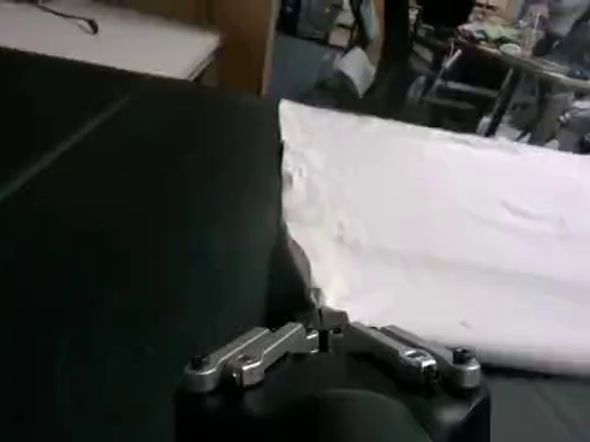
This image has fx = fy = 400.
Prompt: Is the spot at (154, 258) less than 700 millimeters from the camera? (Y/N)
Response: Y

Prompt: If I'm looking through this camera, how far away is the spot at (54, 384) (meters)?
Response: 0.199

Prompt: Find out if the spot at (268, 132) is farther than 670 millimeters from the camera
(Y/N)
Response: N

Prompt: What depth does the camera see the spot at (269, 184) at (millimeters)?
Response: 405

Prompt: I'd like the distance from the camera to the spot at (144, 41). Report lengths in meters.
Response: 0.850

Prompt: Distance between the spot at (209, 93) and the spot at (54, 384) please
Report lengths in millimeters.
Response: 494

